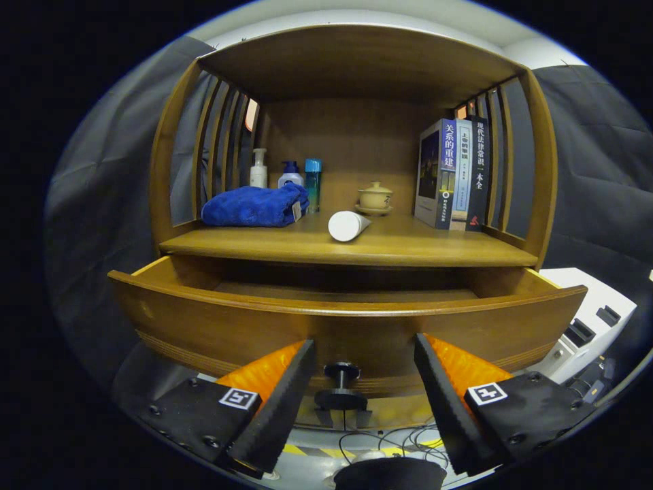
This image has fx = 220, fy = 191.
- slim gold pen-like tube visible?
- nope
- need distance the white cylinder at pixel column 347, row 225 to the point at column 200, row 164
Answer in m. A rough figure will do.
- 0.32 m
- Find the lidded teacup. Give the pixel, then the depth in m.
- column 375, row 198, 0.50 m
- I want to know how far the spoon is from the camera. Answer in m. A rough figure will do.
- not in frame
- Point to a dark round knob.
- column 341, row 372
